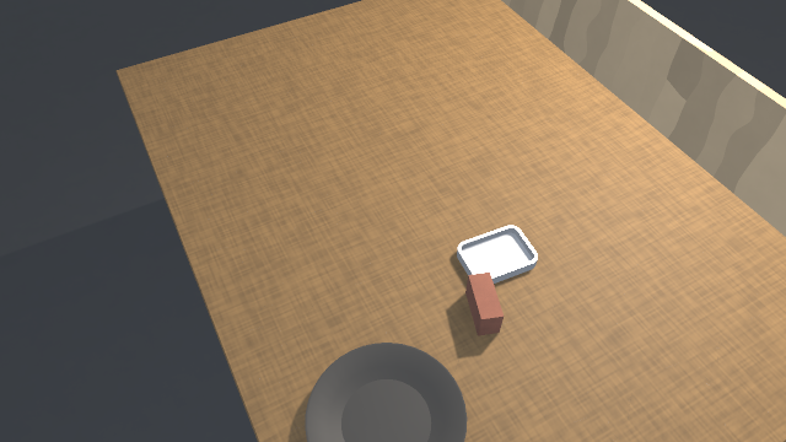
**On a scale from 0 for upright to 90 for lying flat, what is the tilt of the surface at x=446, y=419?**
~62°.

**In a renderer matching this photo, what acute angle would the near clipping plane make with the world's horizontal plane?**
~39°.

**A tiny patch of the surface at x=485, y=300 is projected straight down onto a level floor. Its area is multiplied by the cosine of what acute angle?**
~0°.

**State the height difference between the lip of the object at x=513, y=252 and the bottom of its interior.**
~0.011 m.

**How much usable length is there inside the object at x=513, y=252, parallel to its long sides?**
~0.095 m.

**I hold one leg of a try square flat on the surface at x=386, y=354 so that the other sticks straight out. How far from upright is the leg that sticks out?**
~30°.

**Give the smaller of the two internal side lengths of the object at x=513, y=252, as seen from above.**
~0.065 m.

